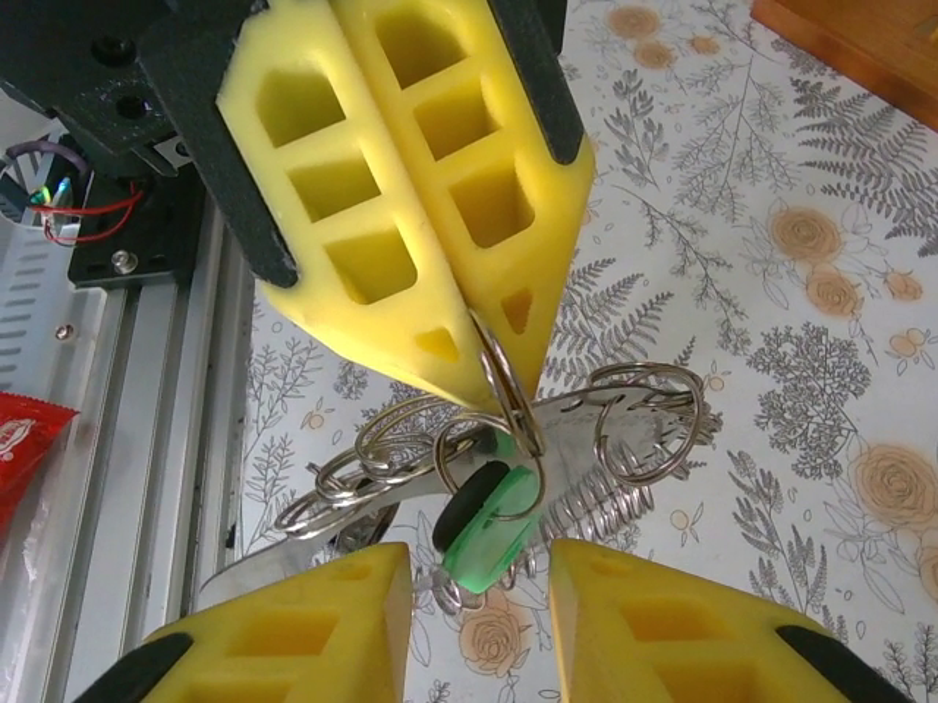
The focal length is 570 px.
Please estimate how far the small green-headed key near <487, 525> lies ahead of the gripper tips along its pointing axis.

I'd say 0.8cm.

